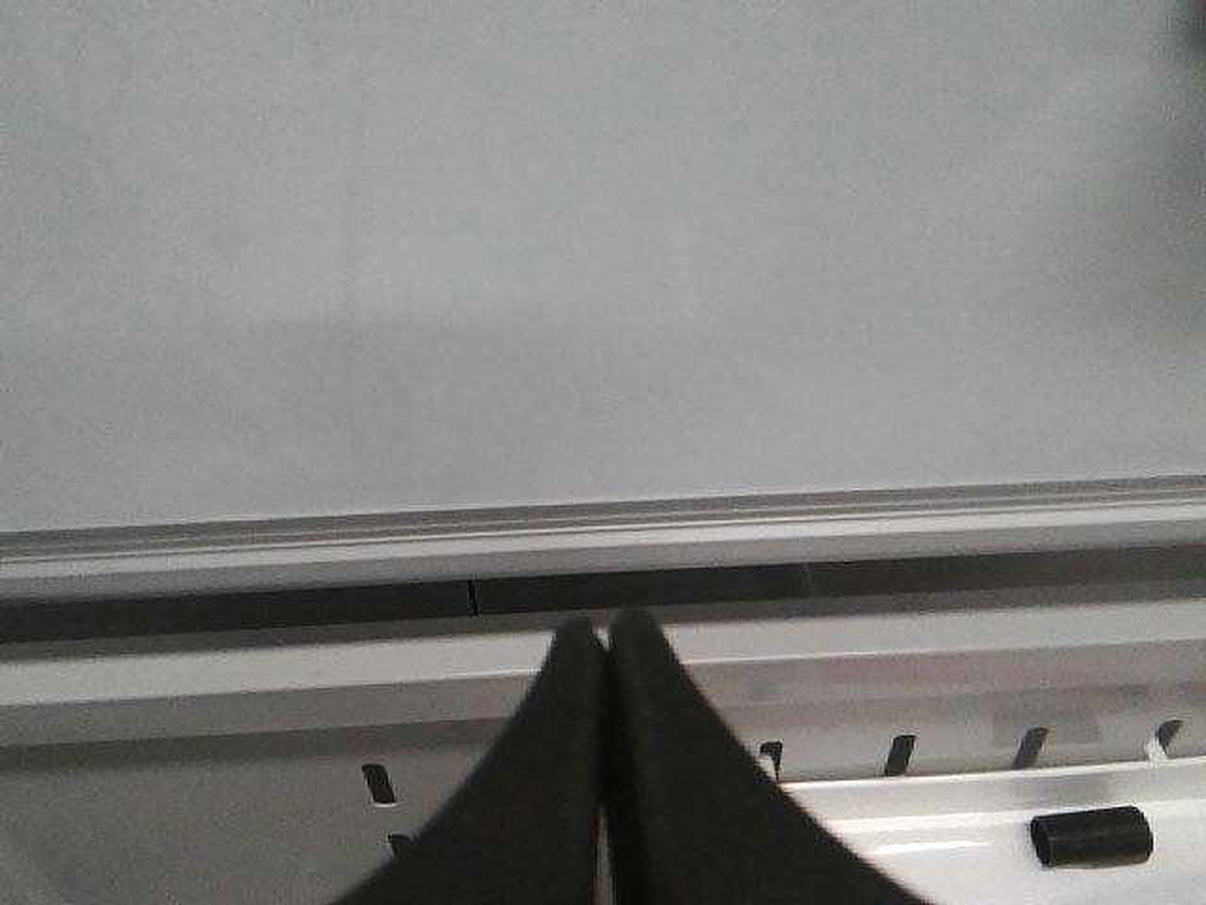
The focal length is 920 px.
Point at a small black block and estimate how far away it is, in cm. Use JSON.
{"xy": [1088, 836], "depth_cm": 26.0}
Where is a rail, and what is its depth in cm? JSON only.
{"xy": [566, 530], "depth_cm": 23.4}
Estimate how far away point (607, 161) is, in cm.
22.5
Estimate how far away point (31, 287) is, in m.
0.23
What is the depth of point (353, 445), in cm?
25.3
